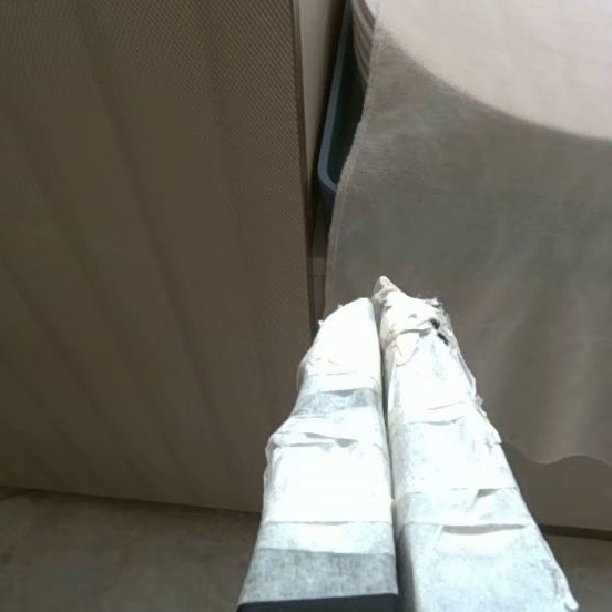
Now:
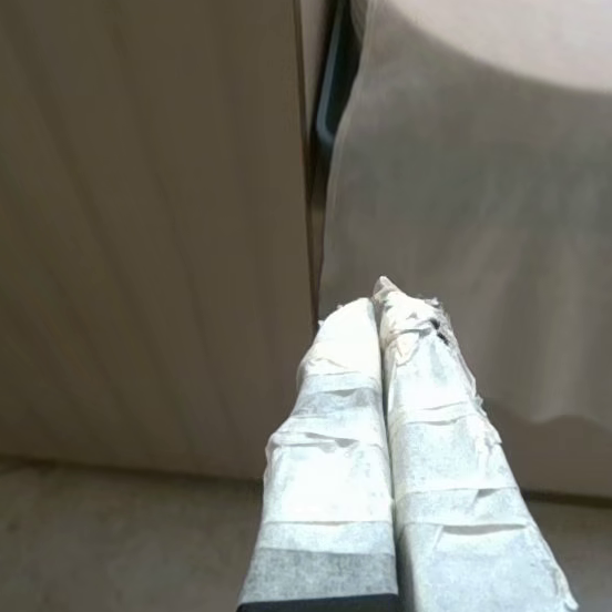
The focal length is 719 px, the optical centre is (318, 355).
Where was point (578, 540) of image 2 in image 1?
[585, 574]
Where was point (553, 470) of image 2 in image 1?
[561, 508]
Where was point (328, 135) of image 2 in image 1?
[330, 183]
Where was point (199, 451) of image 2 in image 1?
[196, 484]
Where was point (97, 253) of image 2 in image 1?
[87, 296]
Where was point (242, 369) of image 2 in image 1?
[239, 410]
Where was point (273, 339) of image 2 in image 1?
[272, 382]
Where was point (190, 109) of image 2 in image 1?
[183, 157]
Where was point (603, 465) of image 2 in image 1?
out of view
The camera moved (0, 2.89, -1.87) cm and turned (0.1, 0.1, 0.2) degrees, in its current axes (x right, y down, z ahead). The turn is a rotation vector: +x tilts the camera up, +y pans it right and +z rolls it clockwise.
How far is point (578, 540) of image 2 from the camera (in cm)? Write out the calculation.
Same point in image 1: (585, 574)
Lens distortion: small
Without the rotation = (585, 574) rotated by (-0.1, -0.1, -0.2) degrees = (584, 574)
Shift in y = 574 - 540 = 34 px
Pixels from centre = 574 - 355 = 219 px
Depth = (focal length * move down - pixels from centre * move ahead) / shift = (719 * 2.89 - 219 * (-1.87)) / 34 = (2077.91 - (-409.53)) / 34 = 2487.44 / 34 = 73.2 cm
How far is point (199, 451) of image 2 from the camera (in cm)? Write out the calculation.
Same point in image 1: (196, 484)
Lens distortion: small
Without the rotation = (196, 484) rotated by (-0.1, -0.1, -0.2) degrees = (195, 486)
Shift in y = 486 - 451 = 35 px
Pixels from centre = 486 - 355 = 131 px
Depth = (focal length * move down - pixels from centre * move ahead) / shift = (719 * 2.89 - 131 * (-1.87)) / 35 = (2077.91 - (-244.97)) / 35 = 2322.88 / 35 = 66.4 cm
